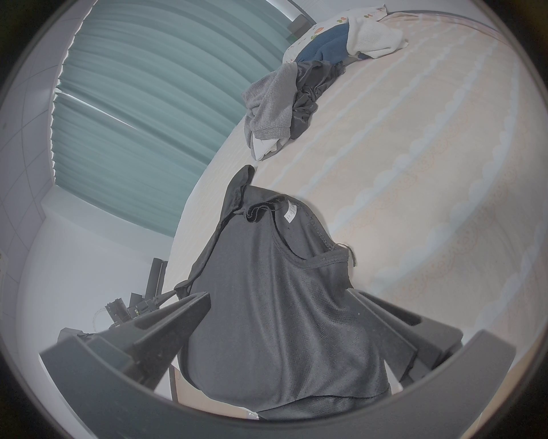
[request] Ranking the spot at pixel [392, 217] and the spot at pixel [235, 220] by distance from the camera, which comes out farther?
[reply] spot at pixel [235, 220]
[request] Guess how far the spot at pixel [250, 179] is from the lens. Answer in cm. Number only.
[reply] 35.7
[request] What's the as-the-crow-flies distance from the spot at pixel [250, 179] to the spot at pixel [327, 349] in cm? Number only.
[reply] 35.0
